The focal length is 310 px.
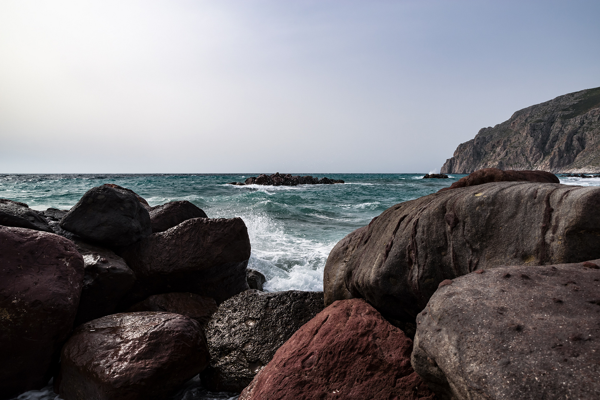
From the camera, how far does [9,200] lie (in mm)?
4332

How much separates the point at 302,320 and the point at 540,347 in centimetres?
249

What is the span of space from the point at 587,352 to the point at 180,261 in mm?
4211

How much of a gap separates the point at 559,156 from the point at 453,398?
283ft

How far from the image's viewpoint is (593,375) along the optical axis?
1.25 metres

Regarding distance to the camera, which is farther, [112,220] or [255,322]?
[112,220]

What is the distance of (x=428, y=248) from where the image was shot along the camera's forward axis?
103 inches

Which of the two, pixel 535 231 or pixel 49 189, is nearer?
pixel 535 231

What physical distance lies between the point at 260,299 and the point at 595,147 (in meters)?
81.4

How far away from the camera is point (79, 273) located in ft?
10.8

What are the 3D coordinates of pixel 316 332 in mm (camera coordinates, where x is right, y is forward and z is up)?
(137, 2641, -1124)

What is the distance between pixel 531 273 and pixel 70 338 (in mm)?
3858

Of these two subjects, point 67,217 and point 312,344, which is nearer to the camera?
point 312,344

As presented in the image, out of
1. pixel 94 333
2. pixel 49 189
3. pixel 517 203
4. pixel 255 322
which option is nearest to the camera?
pixel 517 203

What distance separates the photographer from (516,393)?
131 cm

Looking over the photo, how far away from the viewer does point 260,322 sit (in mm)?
3529

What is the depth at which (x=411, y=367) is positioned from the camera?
2.19 metres

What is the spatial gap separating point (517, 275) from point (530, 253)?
1.66 feet

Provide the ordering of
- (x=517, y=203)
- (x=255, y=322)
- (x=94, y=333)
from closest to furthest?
(x=517, y=203) → (x=94, y=333) → (x=255, y=322)

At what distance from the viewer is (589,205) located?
2064mm

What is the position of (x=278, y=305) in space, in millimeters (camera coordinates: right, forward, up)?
(-257, 3693, -1251)

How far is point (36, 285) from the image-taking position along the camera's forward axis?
294 centimetres

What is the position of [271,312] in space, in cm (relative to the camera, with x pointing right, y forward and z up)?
(-33, 361, -131)
